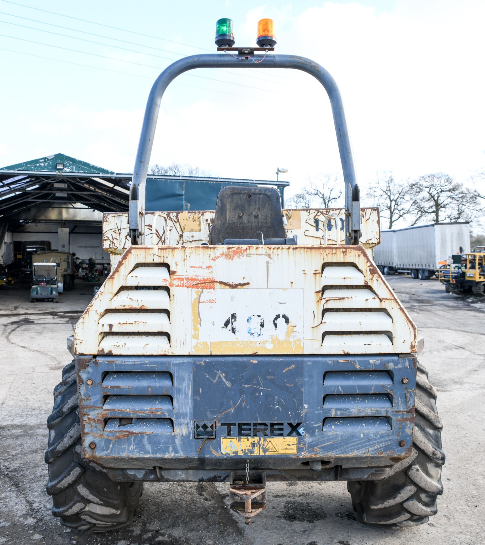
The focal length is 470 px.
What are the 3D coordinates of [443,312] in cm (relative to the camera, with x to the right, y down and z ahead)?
(677, 134, 1585)

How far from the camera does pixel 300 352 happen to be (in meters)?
2.51

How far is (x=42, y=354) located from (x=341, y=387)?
27.6 ft

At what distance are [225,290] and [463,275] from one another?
2055cm

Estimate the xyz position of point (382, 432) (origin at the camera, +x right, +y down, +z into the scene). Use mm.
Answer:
(749, 853, 2521)

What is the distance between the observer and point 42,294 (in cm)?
2009

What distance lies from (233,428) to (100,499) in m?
1.12

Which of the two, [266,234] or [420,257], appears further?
[420,257]

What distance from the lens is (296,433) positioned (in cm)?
254

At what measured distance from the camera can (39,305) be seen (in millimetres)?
18844

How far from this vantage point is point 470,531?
3289 millimetres

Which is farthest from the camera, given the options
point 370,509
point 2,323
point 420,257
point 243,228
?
point 420,257

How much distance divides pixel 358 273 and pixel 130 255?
1198mm

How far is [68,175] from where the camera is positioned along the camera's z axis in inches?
712

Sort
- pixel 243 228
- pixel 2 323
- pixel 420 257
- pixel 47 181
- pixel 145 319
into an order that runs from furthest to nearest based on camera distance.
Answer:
pixel 420 257, pixel 47 181, pixel 2 323, pixel 243 228, pixel 145 319

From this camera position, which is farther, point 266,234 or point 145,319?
point 266,234

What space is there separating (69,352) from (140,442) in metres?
8.08

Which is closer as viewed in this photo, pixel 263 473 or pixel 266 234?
pixel 263 473

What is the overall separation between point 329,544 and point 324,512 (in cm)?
42

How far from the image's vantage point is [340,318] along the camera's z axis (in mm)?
2494

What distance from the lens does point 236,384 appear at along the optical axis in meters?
2.51

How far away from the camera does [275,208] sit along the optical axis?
3.74 metres

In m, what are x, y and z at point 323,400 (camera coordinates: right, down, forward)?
(0.43, 0.68, 2.52)
